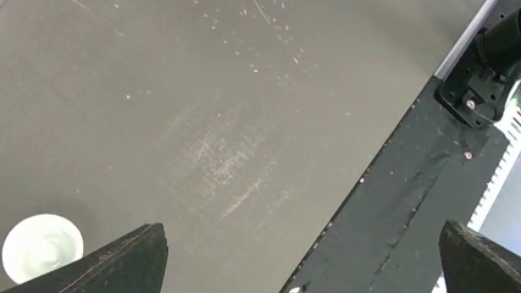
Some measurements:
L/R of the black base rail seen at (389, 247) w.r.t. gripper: Right.
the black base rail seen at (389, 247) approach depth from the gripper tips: 0.146 metres.
